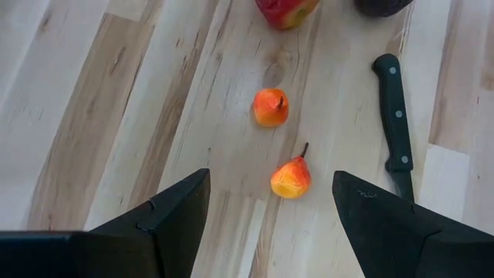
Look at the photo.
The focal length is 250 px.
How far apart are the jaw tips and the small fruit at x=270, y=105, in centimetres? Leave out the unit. 9.2
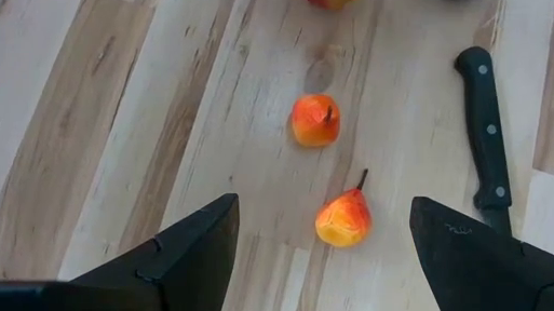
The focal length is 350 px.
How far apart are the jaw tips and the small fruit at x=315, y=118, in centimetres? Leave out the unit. 9.1
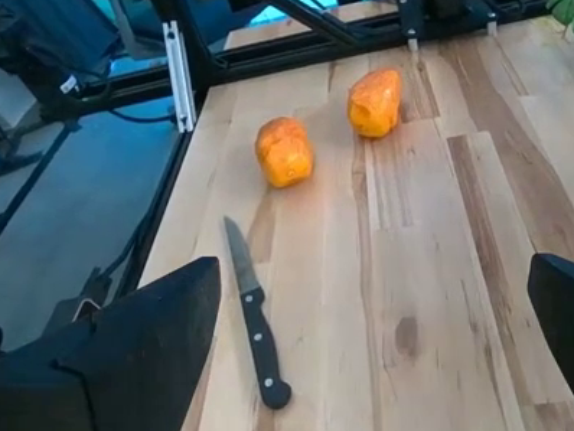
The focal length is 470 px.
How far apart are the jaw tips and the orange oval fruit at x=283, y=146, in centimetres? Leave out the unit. 37.4
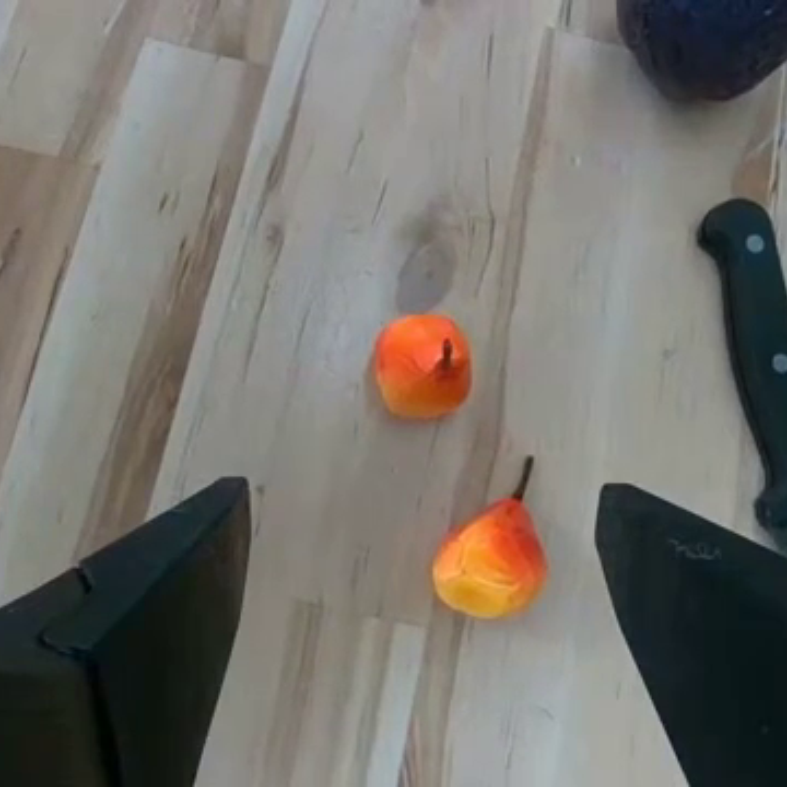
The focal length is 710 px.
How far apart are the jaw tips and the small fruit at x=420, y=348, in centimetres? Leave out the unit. 9.4
